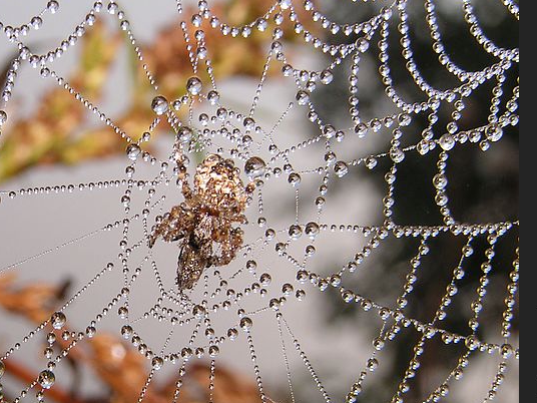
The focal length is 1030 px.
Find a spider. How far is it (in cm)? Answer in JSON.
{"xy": [205, 218], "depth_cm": 9.0}
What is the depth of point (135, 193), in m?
0.099
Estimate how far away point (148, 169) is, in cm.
10.1
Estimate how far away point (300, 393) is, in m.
0.108
